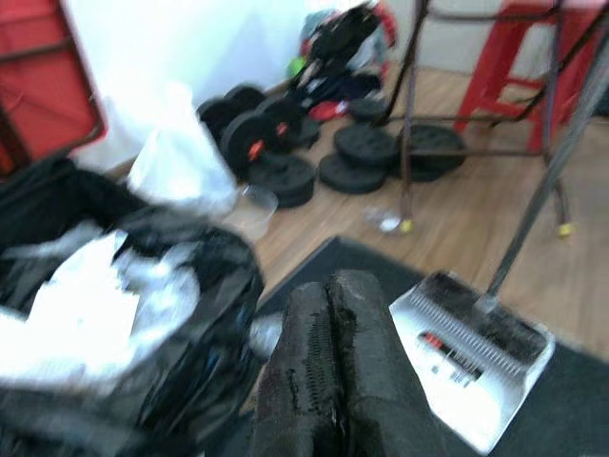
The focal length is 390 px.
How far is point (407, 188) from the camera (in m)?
1.032
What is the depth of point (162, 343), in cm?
54.1
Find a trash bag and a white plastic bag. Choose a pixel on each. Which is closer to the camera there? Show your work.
Trash bag: at (167, 408), depth ≈ 51.9 cm
White plastic bag: at (181, 171), depth ≈ 101.8 cm
Comparison: 51.9 < 101.8
Answer: trash bag
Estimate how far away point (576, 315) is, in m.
0.850
